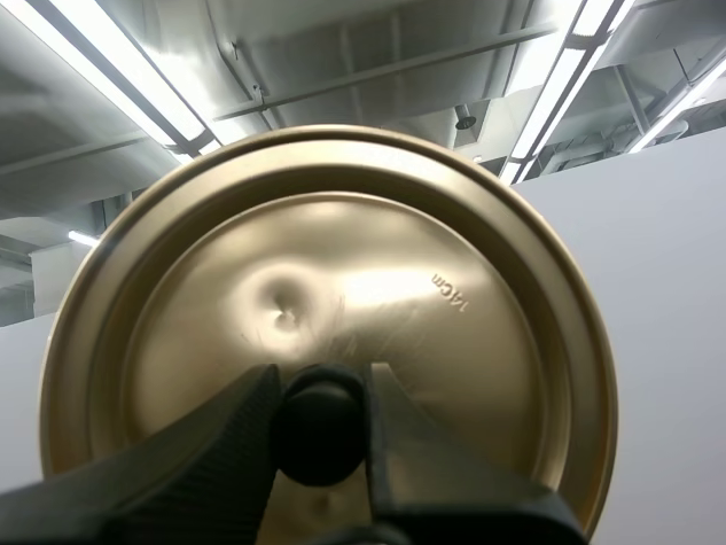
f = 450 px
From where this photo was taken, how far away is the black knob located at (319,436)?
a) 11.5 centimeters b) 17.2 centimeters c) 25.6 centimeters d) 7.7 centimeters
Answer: a
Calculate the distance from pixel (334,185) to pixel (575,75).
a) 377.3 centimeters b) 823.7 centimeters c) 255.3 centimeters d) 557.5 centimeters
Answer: c
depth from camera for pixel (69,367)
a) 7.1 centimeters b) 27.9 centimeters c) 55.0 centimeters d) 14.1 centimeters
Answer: d
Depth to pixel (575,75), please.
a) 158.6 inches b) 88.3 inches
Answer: b
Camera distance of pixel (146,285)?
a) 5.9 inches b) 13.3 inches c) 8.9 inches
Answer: a
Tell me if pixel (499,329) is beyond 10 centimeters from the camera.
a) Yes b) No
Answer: a
